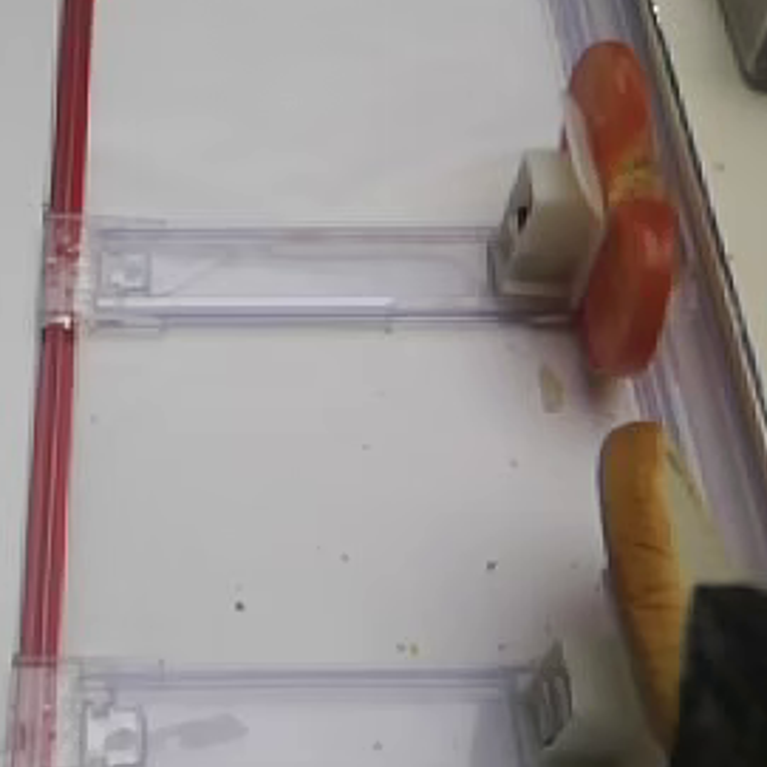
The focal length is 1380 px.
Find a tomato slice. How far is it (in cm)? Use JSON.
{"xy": [638, 261], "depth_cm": 34.3}
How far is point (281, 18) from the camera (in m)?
0.467
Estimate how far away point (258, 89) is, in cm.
44.9
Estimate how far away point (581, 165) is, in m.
0.362
